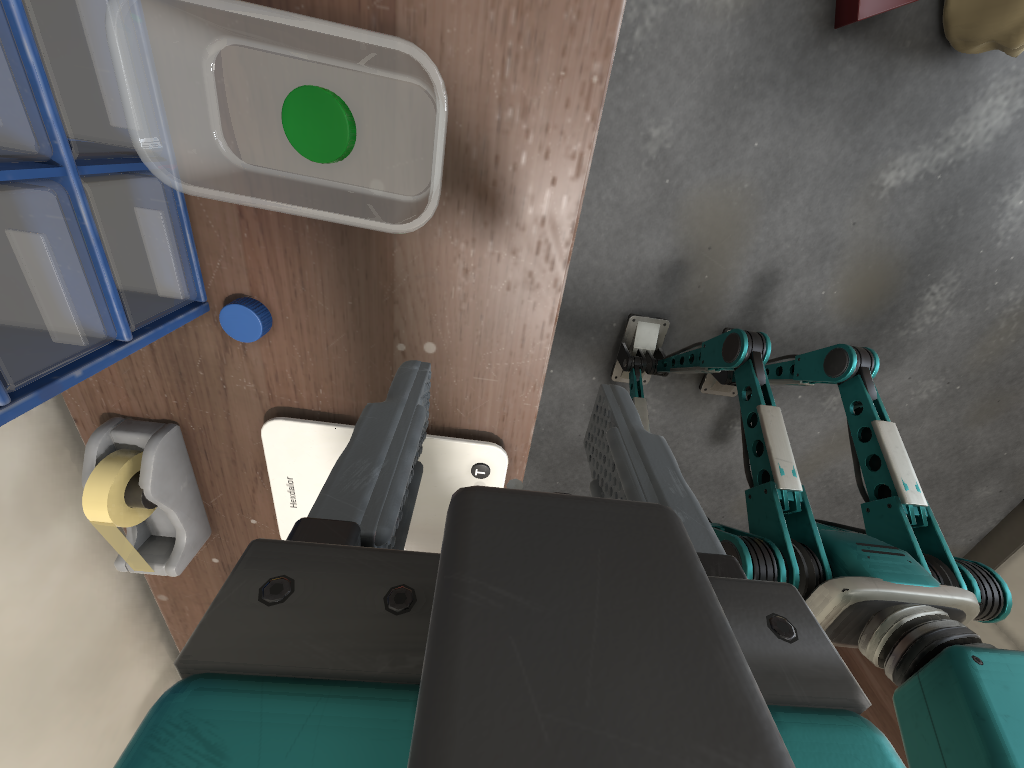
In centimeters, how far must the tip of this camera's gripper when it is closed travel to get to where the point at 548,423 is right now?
121.3

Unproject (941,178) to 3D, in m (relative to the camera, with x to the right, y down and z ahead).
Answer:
(1.021, -0.488, 0.997)

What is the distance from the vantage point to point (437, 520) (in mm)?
420

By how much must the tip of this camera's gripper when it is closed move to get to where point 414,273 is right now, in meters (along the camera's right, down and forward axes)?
(-0.073, -0.090, 0.156)

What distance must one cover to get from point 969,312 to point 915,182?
1.463 ft

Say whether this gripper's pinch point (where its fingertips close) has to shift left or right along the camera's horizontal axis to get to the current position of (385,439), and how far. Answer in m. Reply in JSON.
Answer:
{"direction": "left", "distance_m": 0.032}

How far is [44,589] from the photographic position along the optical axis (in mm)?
391

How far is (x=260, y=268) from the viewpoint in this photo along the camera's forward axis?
31.3cm

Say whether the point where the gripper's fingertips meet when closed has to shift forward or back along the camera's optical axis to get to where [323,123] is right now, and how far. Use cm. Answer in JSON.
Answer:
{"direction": "forward", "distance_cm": 9.3}

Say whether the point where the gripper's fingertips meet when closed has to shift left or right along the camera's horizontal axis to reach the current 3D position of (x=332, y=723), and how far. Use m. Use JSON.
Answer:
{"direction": "left", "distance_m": 0.020}

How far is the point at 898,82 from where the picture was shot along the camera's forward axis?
0.905m

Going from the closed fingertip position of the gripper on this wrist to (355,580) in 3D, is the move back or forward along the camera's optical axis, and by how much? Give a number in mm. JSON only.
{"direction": "back", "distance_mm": 94}

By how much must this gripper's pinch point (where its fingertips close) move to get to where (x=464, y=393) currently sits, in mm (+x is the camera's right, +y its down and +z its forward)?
(-41, 1, 208)

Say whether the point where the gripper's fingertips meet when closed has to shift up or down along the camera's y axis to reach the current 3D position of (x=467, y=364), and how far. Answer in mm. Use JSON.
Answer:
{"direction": "up", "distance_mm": 24}

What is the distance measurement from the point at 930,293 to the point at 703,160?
75.6 cm

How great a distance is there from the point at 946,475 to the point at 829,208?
113.1 centimetres

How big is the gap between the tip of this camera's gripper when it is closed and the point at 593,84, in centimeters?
21.9

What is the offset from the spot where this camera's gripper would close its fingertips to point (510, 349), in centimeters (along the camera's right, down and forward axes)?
(-0.1, -3.6, 18.7)

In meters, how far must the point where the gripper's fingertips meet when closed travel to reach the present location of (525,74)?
0.217

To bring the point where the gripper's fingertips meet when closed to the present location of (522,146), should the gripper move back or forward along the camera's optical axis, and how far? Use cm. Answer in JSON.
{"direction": "forward", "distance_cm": 11.4}
